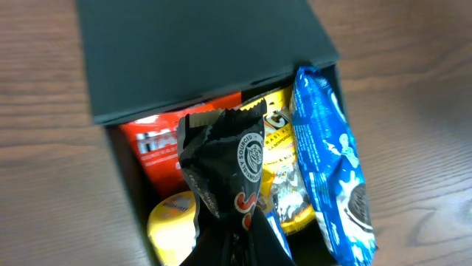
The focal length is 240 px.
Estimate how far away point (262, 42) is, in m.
0.20
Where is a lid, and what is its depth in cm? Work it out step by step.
Location: (178, 52)
Endpoints: (85, 63), (324, 32)
Apparent size = sqrt((324 - 85)^2 + (63 - 32)^2) = 241 px
Physical size: about 19.6 cm
Distance = focal length * physical size / apparent size = 240 * 19.6 / 241 = 19.5 cm
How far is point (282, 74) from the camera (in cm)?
19.1
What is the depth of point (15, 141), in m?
0.23
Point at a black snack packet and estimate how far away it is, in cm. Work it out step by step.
Location: (220, 134)
Endpoints: (180, 162), (262, 167)
Apparent size = sqrt((262 - 180)^2 + (167 - 162)^2) = 82 px
Physical size: about 2.6 cm
Distance = focal length * physical size / apparent size = 240 * 2.6 / 82 = 7.6 cm
